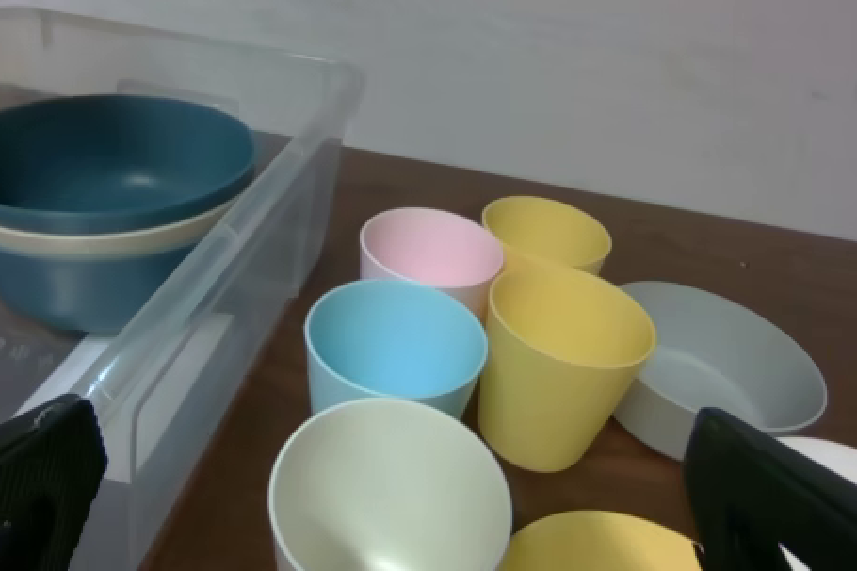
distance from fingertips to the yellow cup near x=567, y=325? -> around 9.8 inches
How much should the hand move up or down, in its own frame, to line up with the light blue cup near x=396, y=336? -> down 3.9 inches
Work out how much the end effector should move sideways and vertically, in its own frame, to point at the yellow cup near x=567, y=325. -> right 3.8 inches, then down 4.3 inches
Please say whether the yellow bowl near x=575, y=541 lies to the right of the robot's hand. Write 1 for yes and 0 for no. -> 1
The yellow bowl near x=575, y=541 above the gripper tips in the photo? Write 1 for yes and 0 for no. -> 0
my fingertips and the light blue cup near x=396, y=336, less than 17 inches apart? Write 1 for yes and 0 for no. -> 1
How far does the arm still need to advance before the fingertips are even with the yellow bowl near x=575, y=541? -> around 3.5 inches
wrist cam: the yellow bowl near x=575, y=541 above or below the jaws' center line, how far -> down 5.2 inches
